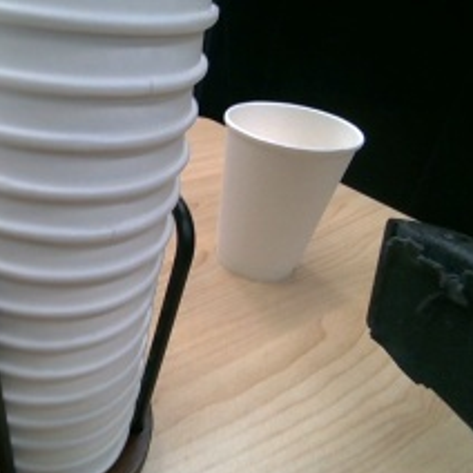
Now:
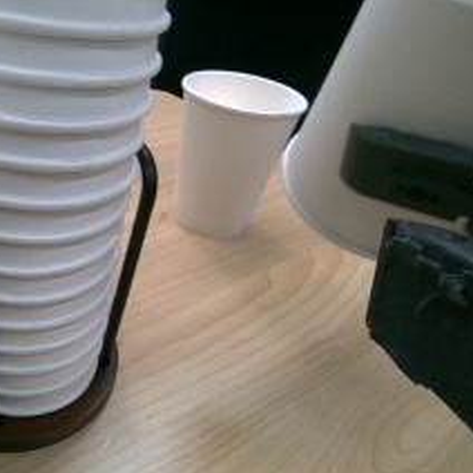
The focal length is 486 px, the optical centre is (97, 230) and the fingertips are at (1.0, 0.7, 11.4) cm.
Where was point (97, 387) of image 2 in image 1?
[128, 457]
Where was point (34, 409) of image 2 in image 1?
out of view
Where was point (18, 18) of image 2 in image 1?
[30, 77]
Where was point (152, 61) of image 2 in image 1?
[187, 114]
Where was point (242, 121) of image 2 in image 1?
[291, 158]
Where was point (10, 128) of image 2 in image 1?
[22, 195]
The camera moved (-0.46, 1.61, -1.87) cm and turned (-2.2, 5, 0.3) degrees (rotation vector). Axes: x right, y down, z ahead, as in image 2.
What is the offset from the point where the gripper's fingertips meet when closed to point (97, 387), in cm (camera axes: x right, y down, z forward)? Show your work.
In image 1: (128, 457)
Lens distortion: small
Without the rotation = (128, 457) rotated by (2.2, -5, -0.3) degrees = (86, 434)
Parallax in y = 434 - 387 = 47 px
Pixels from centre = 434 - 230 = 204 px
Depth = (focal length * move down - pixels from centre * move ahead) / parallax = (486 * 1.61 - 204 * (-1.87)) / 47 = (782.46 - (-381.48)) / 47 = 1163.94 / 47 = 24.8 cm
Right of the camera = (x - centre x) * depth / focal length = (97 - 97) * 24.8 / 486 = 0.0 cm
Down from the camera = (y - centre y) * depth / focal length = (387 - 230) * 24.8 / 486 = 8.0 cm
Offset = (right, down, depth) - fingertips = (0.0, 8.0, 24.8) - (1.0, 0.7, 11.4) = (-1.0, 7.3, 13.4) cm
Between the fingers? no
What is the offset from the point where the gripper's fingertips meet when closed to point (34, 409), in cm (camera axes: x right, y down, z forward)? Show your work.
In image 1: out of view, so can't triangulate
Depth by eye ≈ 22.0 cm
Right of the camera = (x - centre x) * depth / focal length = (34 - 97) * 22.0 / 486 = -2.9 cm
Down from the camera = (y - centre y) * depth / focal length = (409 - 230) * 22.0 / 486 = 8.1 cm
Offset = (right, down, depth) - fingertips = (-2.9, 8.1, 22.0) - (1.0, 0.7, 11.4) = (-3.9, 7.4, 10.6) cm
Between the fingers? no
